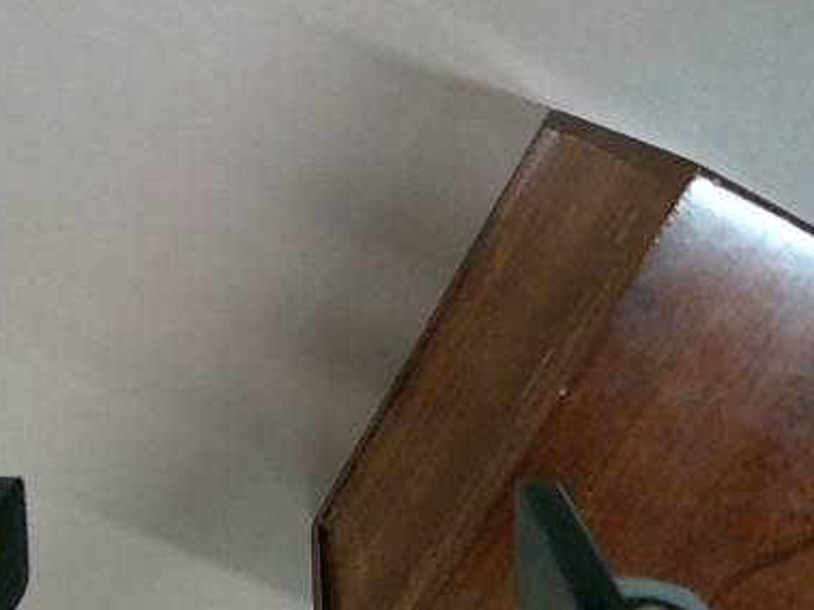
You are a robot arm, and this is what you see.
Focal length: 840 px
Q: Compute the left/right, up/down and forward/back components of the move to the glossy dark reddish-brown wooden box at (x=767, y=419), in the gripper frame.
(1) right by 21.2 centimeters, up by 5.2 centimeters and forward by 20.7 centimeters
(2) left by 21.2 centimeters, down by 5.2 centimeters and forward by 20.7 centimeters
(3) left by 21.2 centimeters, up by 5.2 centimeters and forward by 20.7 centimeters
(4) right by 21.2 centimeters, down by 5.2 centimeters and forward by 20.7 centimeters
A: 4
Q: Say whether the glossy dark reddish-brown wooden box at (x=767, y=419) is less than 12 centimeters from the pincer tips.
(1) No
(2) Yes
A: 1
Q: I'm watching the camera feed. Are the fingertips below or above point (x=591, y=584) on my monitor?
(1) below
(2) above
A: 2
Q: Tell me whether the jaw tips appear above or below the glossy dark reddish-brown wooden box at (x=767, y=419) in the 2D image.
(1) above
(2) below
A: 2
